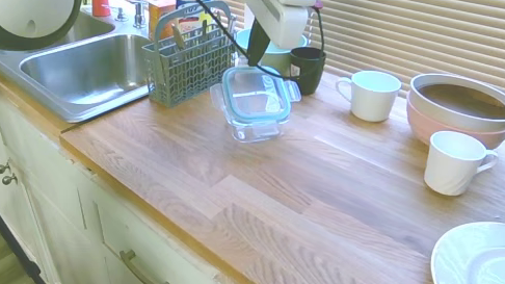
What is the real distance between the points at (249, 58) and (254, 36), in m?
0.046
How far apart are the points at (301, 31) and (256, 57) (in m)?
0.146
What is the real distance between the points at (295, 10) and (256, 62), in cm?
17.9
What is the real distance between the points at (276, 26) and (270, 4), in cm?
5.2
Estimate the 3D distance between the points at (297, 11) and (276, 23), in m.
0.043
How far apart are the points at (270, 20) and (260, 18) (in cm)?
4.4
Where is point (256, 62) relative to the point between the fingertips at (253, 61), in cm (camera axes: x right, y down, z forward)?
0.6, 0.3, -0.7
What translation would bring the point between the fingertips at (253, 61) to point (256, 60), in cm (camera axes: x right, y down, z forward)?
0.5, -0.1, -1.2
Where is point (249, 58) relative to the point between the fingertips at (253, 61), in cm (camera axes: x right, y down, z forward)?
-0.7, -0.5, -1.0
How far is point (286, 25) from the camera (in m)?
0.667
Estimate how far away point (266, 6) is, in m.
0.731
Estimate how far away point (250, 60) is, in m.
0.814
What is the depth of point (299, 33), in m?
0.684
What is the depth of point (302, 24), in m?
0.676
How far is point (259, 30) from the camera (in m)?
0.776
